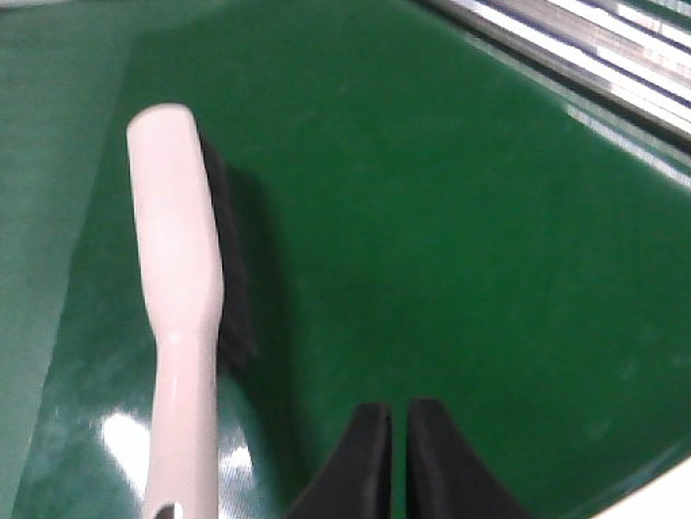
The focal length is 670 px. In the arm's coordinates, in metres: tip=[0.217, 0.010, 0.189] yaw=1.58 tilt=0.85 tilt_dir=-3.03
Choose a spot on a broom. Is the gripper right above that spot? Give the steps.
Broom: at (176, 292)
Going straight down, the gripper lands at: (393, 449)
Gap right in the picture ≈ -0.104 m
Gap up in the picture ≈ 0.098 m
Picture right, in the arm's axes = (cos(yaw), sin(yaw)) = (cos(1.58), sin(1.58)) = (-0.009, 1.000)
Picture up, in the arm's axes = (-sin(yaw), cos(yaw)) = (-1.000, -0.009)
Move = gap right · picture right + gap up · picture up = -0.104 · (-0.009, 1.000) + 0.098 · (-1.000, -0.009) = (-0.097, -0.105) m
Goal = tip + move = (0.217, 0.010) + (-0.097, -0.105) = (0.120, -0.095) m
Length of the move = √((-0.097)² + (-0.105)²) = 0.143 m
Lined up (within 0.02 m)? 0.143 ≥ 0.02, so no
